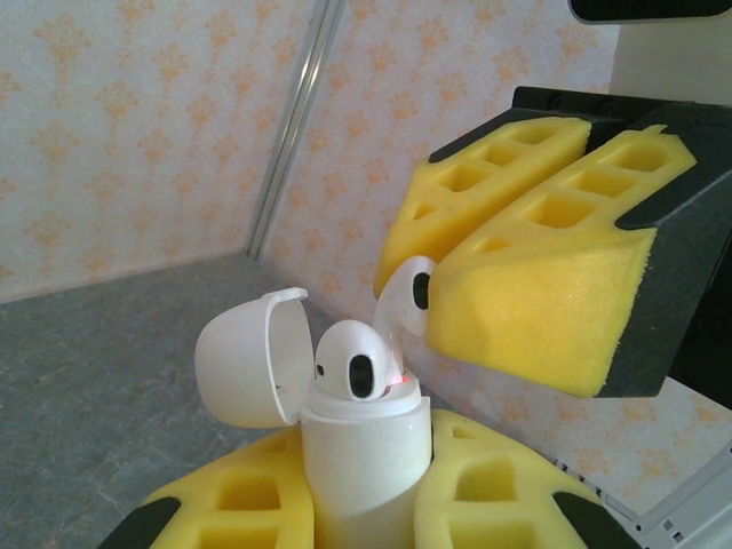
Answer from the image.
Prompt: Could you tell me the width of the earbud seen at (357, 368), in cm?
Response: 1.2 cm

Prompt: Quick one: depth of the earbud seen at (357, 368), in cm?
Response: 6.6 cm

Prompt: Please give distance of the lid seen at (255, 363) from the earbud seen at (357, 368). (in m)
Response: 0.015 m

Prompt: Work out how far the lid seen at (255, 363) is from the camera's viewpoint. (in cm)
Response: 6.3 cm

